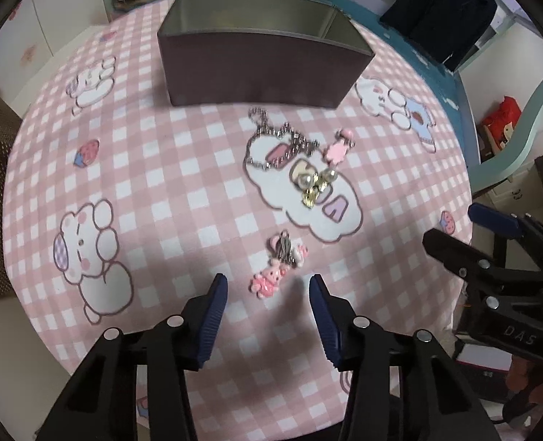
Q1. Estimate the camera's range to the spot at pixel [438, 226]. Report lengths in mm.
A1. Around 175mm

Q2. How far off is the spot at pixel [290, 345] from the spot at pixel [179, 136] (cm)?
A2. Around 16.0cm

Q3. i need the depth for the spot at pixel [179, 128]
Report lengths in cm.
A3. Around 14.1cm

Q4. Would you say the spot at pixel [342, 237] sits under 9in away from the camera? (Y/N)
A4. Y

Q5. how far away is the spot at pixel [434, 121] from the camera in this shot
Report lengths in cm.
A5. Around 21.7cm

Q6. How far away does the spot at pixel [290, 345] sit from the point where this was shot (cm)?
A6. Around 12.5cm

